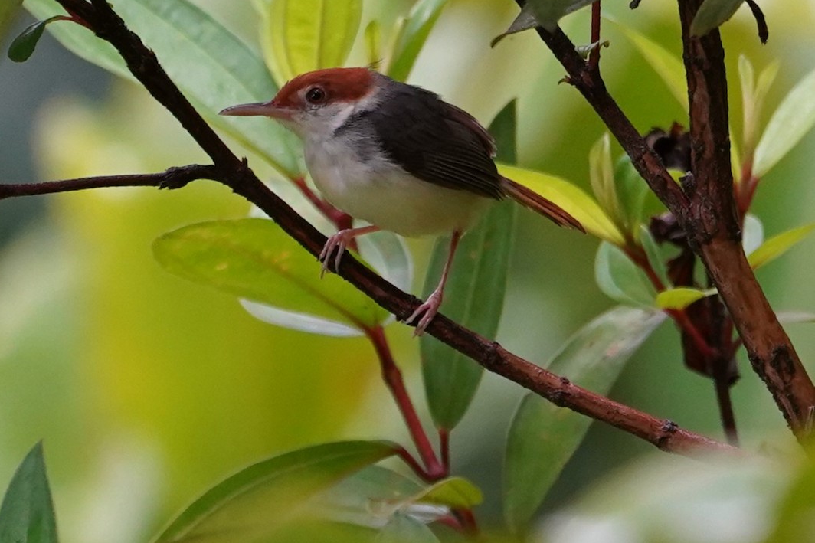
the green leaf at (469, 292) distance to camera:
45.5 centimetres
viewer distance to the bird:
51.6 centimetres
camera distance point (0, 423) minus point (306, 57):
18.2 centimetres
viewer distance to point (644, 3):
65.3 centimetres
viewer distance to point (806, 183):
59.9 centimetres
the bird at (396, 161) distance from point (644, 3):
18.5 centimetres
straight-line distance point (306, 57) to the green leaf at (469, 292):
8.5 centimetres
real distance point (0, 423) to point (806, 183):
33.7 centimetres
